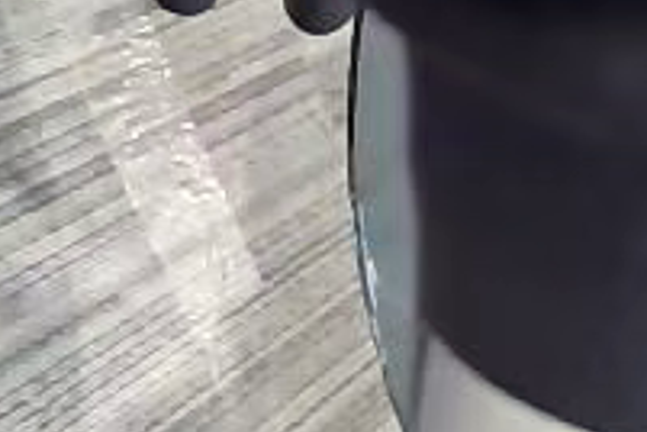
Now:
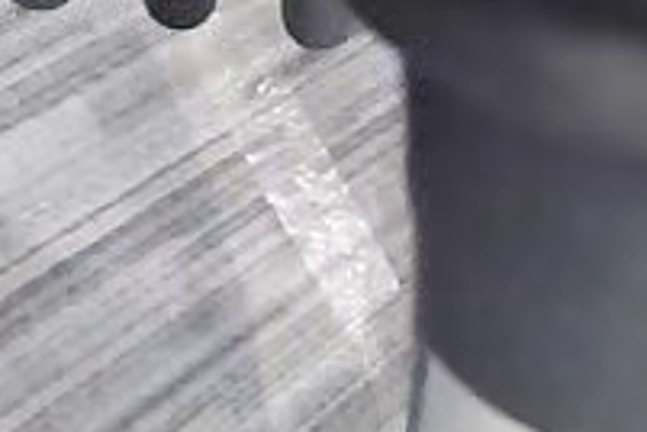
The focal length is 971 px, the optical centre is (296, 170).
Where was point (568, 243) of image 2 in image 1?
on the gripper
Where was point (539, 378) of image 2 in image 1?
on the gripper
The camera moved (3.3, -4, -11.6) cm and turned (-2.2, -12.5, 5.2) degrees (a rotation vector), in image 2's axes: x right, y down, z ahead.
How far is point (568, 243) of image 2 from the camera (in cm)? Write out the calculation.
Same point in image 1: it moves with the camera, so can't triangulate
Depth ≈ 5.7 cm
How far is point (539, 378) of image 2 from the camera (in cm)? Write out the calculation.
Same point in image 1: it moves with the camera, so can't triangulate
Depth ≈ 6.1 cm
